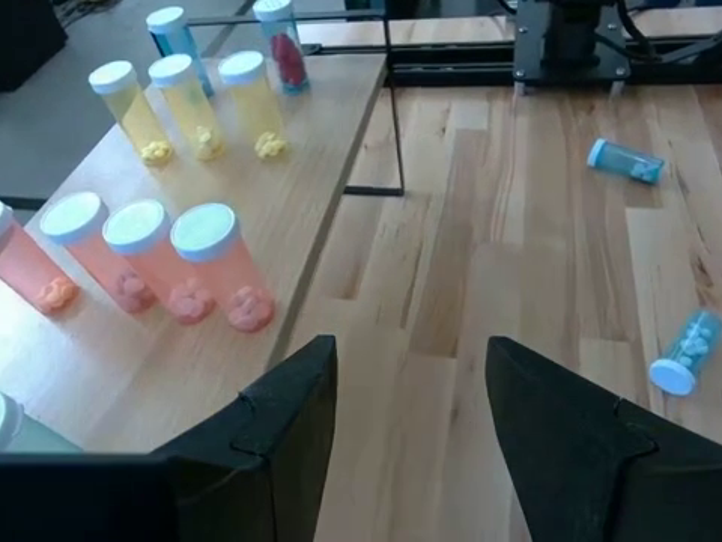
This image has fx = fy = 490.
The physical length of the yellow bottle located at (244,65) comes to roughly 6 centimeters.
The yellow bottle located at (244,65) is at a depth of 29 centimeters.
